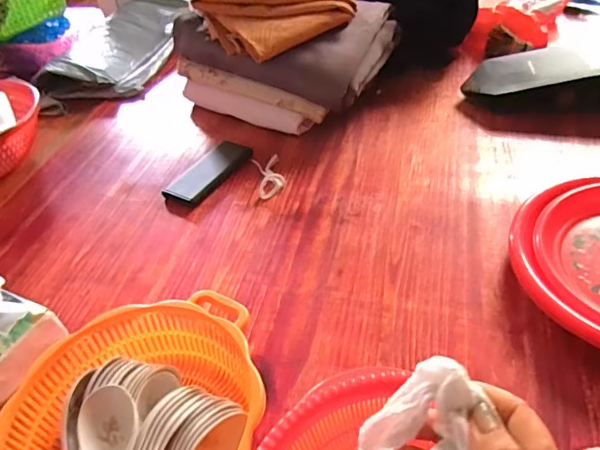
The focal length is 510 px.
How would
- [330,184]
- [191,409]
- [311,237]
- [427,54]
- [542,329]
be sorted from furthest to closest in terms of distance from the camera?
[427,54] → [330,184] → [311,237] → [542,329] → [191,409]

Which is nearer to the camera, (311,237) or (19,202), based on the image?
(311,237)

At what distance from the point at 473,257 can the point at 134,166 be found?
54.7 cm

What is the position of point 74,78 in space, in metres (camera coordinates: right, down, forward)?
(-0.465, -0.304, 1.047)

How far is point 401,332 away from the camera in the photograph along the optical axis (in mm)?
554

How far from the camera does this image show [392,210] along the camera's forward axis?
27.30 inches

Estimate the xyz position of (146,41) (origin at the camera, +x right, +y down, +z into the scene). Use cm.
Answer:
(-35.3, -42.3, 116.0)

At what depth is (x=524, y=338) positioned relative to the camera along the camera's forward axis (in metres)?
0.533

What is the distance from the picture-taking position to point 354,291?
23.64 inches

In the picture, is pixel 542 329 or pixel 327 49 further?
pixel 327 49

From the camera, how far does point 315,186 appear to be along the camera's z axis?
748 mm

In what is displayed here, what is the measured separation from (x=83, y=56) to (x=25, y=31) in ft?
0.403

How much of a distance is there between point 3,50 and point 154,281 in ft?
2.467

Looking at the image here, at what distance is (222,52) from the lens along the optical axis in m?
0.844

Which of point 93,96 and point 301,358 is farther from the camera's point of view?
point 93,96

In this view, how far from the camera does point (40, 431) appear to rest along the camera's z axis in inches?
19.02

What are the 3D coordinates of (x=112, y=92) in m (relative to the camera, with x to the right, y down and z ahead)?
(-0.377, -0.268, 1.022)

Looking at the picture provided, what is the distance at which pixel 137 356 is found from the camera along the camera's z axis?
541mm

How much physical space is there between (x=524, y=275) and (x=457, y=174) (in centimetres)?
21.2

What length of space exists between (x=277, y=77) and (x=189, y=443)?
562 millimetres

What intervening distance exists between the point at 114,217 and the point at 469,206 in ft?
1.660

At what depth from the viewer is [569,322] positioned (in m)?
0.525

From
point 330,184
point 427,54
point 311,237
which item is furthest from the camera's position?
point 427,54
